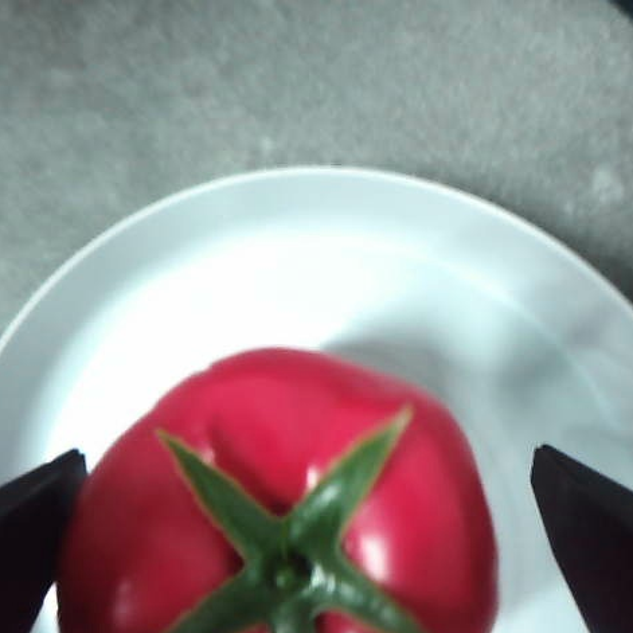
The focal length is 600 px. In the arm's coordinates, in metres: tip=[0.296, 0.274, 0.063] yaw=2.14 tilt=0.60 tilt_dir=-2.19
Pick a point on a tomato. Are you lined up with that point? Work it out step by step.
Tomato: pixel (293, 497)
Spot straight below the gripper: (313, 466)
Offset right in the image ≈ 0.004 m
Offset up in the image ≈ -0.003 m
Image right, in the arm's axes = (cos(yaw), sin(yaw)) = (cos(2.14), sin(2.14)) = (-0.539, 0.842)
Image up, in the arm's axes = (-sin(yaw), cos(yaw)) = (-0.842, -0.539)
Move = offset right * image right + offset up * image up = 0.004 * (-0.539, 0.842) + (-0.003) * (-0.842, -0.539) = (0.000, 0.005) m
Goal = tip + move = (0.296, 0.274) + (0.000, 0.005) = (0.296, 0.279) m
Length of the move = sqrt(0.000^2 + 0.005^2) = 0.005 m
Lined up (within 0.02 m)? 0.005 < 0.02, so yes
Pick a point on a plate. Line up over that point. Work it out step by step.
Plate: pixel (407, 276)
Spot straight below the gripper: (313, 466)
Offset right in the image ≈ 0.017 m
Offset up in the image ≈ 0.046 m
Image right, in the arm's axes = (cos(yaw), sin(yaw)) = (cos(2.14), sin(2.14)) = (-0.539, 0.842)
Image up, in the arm's axes = (-sin(yaw), cos(yaw)) = (-0.842, -0.539)
Move = offset right * image right + offset up * image up = 0.017 * (-0.539, 0.842) + 0.046 * (-0.842, -0.539) = (-0.048, -0.010) m
Goal = tip + move = (0.296, 0.274) + (-0.048, -0.010) = (0.248, 0.264) m
Length of the move = sqrt((-0.048)^2 + (-0.010)^2) = 0.049 m
Lined up before the move (within 0.02 m)? 0.049 >= 0.02, so no
